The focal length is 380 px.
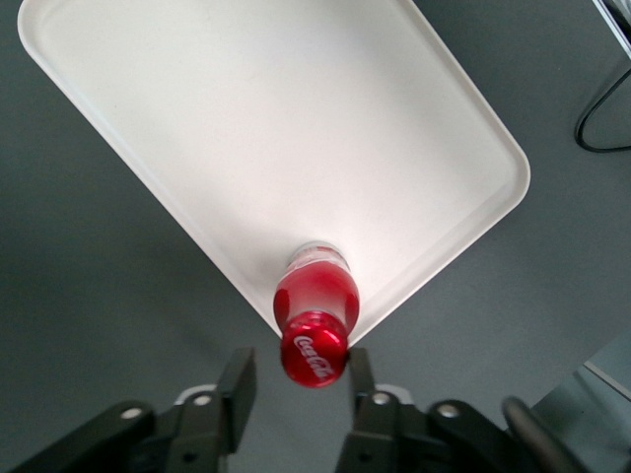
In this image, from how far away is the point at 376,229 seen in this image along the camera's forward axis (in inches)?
12.63

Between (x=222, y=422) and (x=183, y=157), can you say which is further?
(x=183, y=157)

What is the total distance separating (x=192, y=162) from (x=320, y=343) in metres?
0.21

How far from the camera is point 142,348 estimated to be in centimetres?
31.7

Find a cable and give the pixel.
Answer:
(580, 134)

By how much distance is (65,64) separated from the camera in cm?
29.0

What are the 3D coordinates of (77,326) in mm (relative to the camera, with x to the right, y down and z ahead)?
(-200, 74, 311)

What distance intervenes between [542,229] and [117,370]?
0.39 meters

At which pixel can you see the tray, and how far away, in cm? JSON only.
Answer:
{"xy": [246, 128], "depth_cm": 30.5}

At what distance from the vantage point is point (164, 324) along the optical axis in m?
0.32

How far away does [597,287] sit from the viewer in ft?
1.14

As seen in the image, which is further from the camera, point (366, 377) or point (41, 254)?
point (41, 254)

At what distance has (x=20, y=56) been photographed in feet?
0.95

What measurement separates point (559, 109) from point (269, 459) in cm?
39.9

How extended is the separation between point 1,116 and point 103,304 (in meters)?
0.17

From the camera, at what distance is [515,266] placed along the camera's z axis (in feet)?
1.11

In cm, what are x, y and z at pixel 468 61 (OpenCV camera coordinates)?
(12.5, -14.8, 31.7)

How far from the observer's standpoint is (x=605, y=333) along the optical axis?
35.4cm

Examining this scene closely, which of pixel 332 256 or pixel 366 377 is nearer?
pixel 366 377
